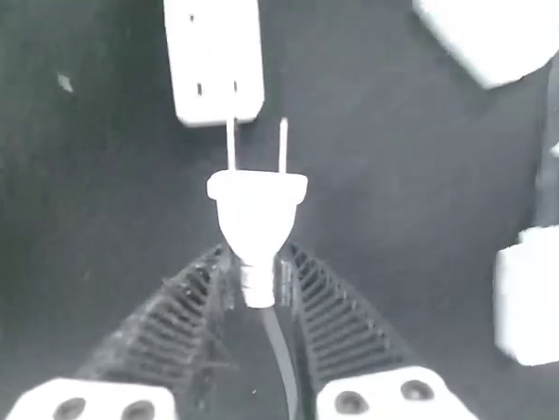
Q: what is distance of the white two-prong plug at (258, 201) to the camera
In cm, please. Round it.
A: 11 centimetres
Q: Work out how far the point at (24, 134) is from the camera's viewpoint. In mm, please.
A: 162 millimetres
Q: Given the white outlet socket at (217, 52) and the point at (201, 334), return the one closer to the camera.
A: the point at (201, 334)
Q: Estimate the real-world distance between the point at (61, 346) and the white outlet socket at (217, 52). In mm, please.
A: 135 millimetres
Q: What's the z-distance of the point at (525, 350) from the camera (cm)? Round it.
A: 18 centimetres
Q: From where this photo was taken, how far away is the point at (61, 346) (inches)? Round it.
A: 7 inches
